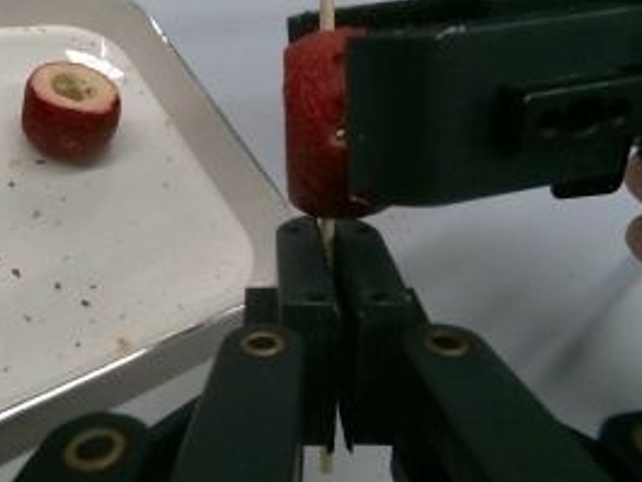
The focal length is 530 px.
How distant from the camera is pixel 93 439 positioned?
0.056m

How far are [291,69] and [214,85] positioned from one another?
151 millimetres

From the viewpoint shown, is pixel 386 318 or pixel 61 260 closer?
pixel 386 318

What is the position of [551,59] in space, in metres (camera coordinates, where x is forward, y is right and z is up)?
(0.069, 0.029, 0.023)

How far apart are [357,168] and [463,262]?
0.532 ft

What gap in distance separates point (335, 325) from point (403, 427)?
16 millimetres

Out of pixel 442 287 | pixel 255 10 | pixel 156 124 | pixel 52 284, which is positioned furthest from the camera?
pixel 255 10

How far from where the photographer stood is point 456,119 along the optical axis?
0.224 feet

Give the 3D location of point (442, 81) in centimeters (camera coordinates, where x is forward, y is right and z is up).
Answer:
(6.5, 1.5, 2.0)

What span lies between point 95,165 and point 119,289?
0.046m

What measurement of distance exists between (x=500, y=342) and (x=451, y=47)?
16.7 centimetres

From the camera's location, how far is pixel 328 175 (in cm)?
8.5

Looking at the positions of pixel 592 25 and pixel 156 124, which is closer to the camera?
pixel 592 25

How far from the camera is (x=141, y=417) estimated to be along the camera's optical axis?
0.133m

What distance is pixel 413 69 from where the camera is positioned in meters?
0.065

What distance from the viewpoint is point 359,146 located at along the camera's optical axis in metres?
0.074

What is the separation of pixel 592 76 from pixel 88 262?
5.10 inches

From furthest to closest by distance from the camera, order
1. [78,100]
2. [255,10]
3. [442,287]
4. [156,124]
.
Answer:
[255,10] → [442,287] → [156,124] → [78,100]

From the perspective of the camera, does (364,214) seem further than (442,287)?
No

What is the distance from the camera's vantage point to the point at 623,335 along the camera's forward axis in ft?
0.813

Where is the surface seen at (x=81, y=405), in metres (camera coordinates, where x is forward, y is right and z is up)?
(0.127, -0.060, -0.042)

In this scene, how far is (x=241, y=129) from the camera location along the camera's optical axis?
0.213 m

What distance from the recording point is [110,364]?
119 mm
